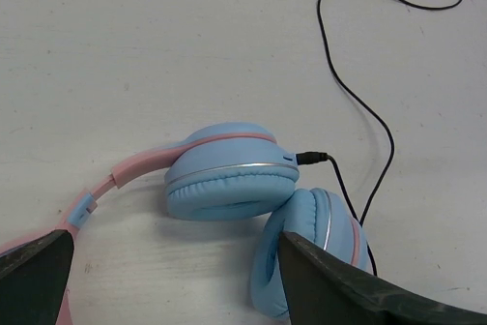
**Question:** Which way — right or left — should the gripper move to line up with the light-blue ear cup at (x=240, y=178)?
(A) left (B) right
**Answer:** B

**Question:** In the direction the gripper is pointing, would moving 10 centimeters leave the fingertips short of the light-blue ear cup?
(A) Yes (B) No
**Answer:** B

